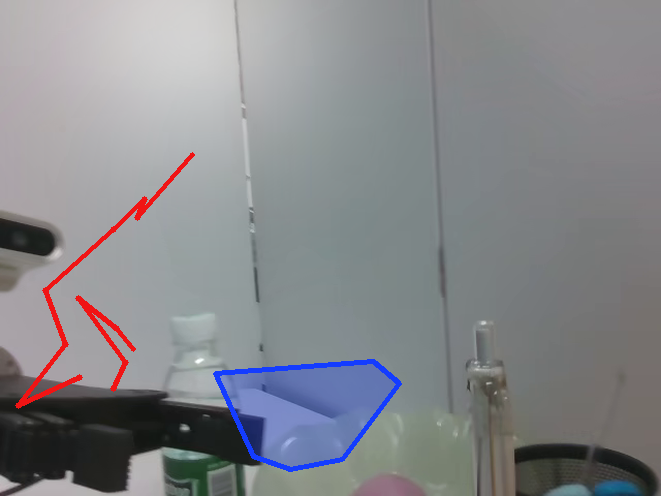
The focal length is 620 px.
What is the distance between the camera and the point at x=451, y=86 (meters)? 0.564 m.
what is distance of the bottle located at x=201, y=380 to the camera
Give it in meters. 0.450 m.
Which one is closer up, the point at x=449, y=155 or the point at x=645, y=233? The point at x=645, y=233.
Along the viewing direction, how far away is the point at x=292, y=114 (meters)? 0.795 m.
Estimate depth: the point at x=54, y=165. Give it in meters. 0.770 m.
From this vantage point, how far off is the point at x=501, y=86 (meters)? 0.517 m.
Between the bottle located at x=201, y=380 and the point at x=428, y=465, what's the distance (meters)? 0.230 m.
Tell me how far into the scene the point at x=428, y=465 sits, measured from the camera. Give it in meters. 0.558 m.
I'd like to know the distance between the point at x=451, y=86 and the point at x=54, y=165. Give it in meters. 0.494 m.
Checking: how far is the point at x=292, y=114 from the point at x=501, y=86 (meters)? 0.340 m.
